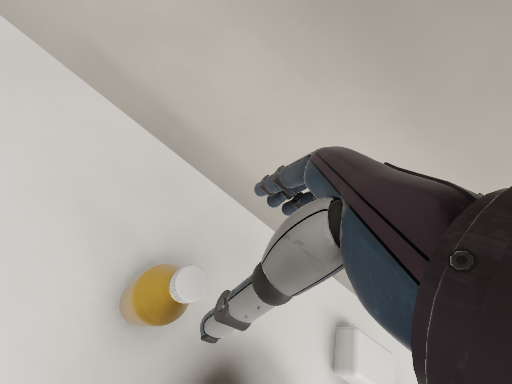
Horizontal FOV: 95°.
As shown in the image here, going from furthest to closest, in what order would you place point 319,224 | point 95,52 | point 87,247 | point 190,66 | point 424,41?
1. point 95,52
2. point 190,66
3. point 424,41
4. point 87,247
5. point 319,224

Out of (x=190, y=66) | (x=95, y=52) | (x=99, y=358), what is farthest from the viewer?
(x=95, y=52)

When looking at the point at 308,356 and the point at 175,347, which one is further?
the point at 308,356

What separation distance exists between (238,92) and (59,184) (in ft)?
1.313

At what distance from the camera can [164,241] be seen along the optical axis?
386 mm

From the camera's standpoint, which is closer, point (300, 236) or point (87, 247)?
point (300, 236)

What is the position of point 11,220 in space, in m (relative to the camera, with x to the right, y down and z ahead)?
(-0.298, 0.035, 0.285)

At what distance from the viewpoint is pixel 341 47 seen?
17.26 inches

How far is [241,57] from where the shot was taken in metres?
0.505

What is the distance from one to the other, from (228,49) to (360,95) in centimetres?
29.5

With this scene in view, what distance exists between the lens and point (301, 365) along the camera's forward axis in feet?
1.453

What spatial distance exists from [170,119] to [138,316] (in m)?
0.560

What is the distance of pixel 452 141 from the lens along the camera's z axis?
1.606 ft

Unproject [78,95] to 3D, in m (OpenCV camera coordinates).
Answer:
(-0.304, -0.165, 0.402)

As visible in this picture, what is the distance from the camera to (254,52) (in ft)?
1.608

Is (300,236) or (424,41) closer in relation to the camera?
(300,236)

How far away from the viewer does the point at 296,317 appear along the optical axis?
483 millimetres

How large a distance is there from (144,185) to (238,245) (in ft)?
0.683

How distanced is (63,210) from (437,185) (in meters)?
0.406

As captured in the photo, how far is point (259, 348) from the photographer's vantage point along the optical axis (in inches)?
16.02

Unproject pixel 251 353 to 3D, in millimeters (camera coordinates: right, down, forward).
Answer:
(-8, 272, 395)

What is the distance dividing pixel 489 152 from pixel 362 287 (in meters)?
0.627

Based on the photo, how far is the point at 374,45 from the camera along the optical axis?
0.421m
